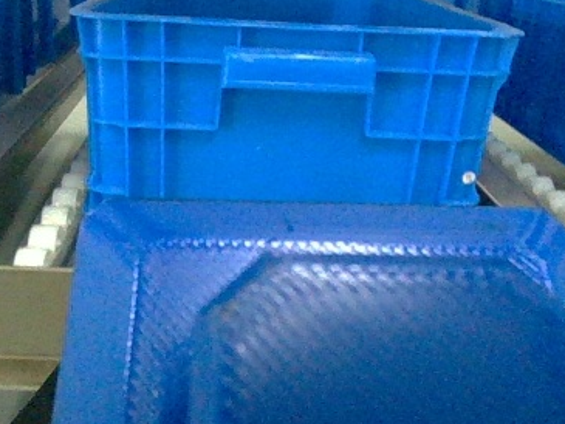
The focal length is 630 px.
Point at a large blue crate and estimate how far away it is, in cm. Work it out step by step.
Location: (240, 85)
Opposite edges: (89, 84), (496, 91)
Size in pixels = √((496 - 89)² + (91 - 84)²) = 407 px
Real size ≈ 29.0 cm
Distance = focal length · real size / size in pixels = 630 · 29.0 / 407 = 44.9 cm
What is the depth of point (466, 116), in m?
0.45
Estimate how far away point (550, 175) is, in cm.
69.8
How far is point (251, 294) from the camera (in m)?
0.07
